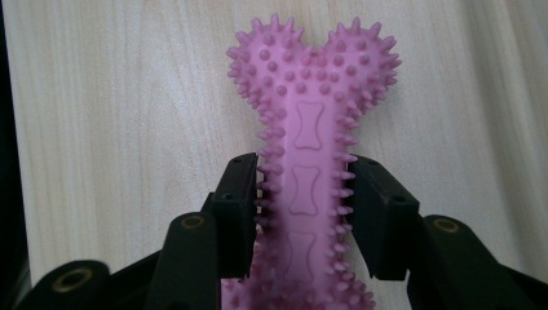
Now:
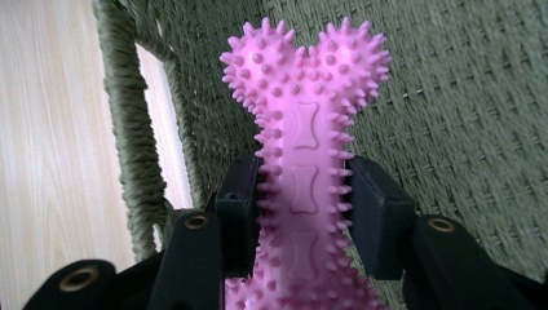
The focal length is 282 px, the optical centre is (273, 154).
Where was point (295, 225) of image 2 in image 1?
moved
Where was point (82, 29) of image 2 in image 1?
out of view
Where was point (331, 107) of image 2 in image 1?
moved
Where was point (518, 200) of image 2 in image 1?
out of view
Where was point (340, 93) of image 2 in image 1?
moved
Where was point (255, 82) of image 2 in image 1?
moved
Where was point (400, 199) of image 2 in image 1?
on the gripper
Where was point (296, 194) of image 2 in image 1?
moved
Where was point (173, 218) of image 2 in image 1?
on the gripper
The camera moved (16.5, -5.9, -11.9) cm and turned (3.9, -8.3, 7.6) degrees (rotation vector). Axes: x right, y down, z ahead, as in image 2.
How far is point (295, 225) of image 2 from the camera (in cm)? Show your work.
Same point in image 1: it moved, so can't triangulate
Depth by eye: about 7.5 cm
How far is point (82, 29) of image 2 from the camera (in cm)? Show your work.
Same point in image 1: out of view, so can't triangulate
Depth by eye: about 26.3 cm
